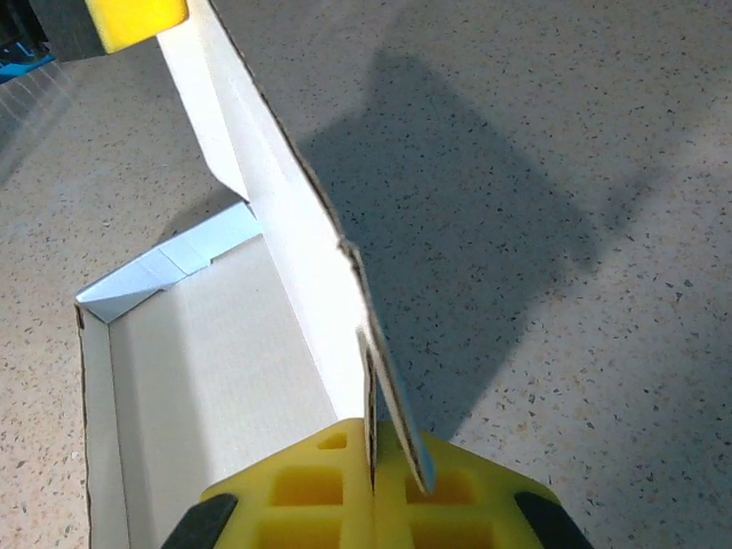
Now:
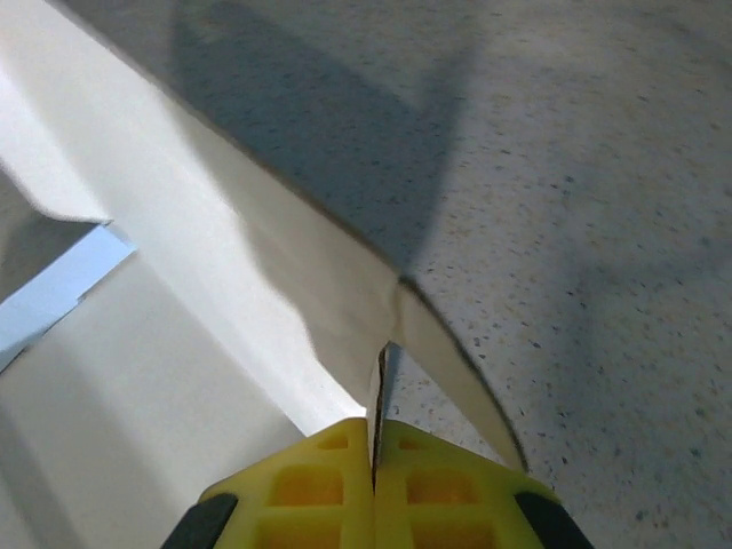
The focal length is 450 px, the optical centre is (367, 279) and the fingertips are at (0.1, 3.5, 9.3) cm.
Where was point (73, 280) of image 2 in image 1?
[211, 243]
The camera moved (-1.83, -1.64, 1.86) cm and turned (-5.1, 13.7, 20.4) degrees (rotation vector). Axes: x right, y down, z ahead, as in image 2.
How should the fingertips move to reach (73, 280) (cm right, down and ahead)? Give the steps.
In image 1: (211, 243)
Lens distortion: small
Without the rotation = (211, 243) rotated by (5.1, -13.7, -20.4) degrees = (67, 281)
Disparity in x = 67 − 73 = -6 px, too small to triangulate
Estimated depth ≈ 25.4 cm
Right of the camera ≈ -16.8 cm
Down from the camera ≈ 0.1 cm
Offset = (right, down, depth) − fingertips = (-16.8, 0.1, 25.4) − (0.1, 3.5, 9.3) = (-16.9, -3.4, 16.1) cm
Between the fingers? no
